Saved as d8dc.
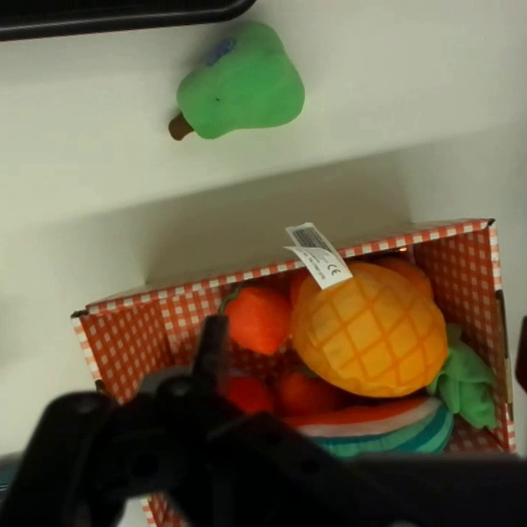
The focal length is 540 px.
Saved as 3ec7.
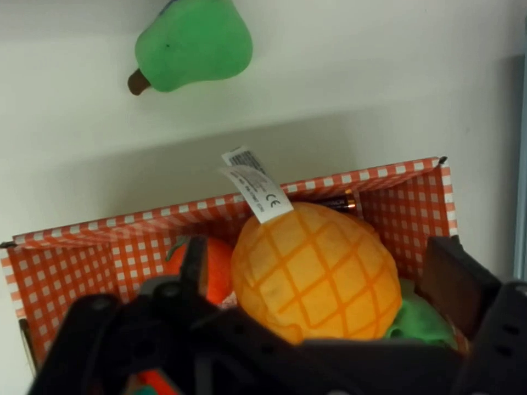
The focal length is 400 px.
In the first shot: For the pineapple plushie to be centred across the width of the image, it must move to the left.
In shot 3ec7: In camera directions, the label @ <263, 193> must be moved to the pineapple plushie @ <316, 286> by 25 millimeters right, 46 millimeters down and 15 millimeters back.
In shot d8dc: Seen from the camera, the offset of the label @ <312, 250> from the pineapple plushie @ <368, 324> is 32 millimeters left, 42 millimeters up and 2 millimeters back.
